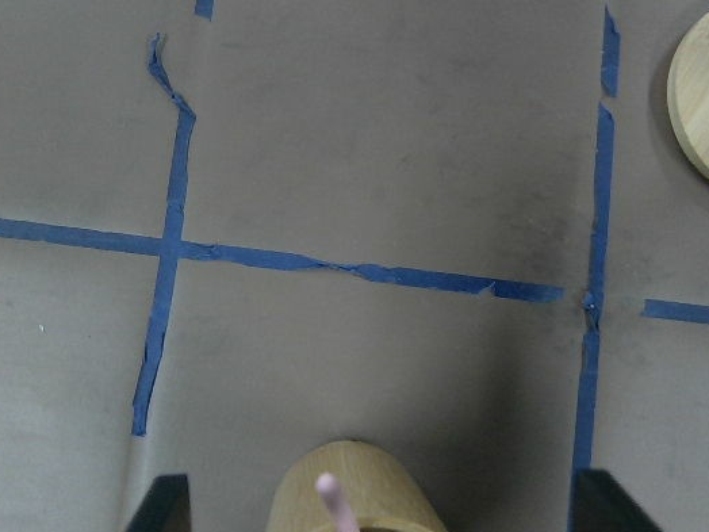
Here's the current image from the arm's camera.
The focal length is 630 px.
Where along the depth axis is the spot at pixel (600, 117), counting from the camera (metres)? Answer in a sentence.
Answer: The spot at pixel (600, 117) is at a depth of 0.363 metres.
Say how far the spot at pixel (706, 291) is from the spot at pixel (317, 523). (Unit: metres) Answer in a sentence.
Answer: The distance of the spot at pixel (706, 291) from the spot at pixel (317, 523) is about 0.265 metres.
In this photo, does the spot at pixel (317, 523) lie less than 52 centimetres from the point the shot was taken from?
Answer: Yes
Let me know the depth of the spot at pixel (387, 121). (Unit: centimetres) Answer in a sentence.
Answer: Measured from the camera, the spot at pixel (387, 121) is 35.6 centimetres away.
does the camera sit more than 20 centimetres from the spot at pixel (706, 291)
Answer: Yes
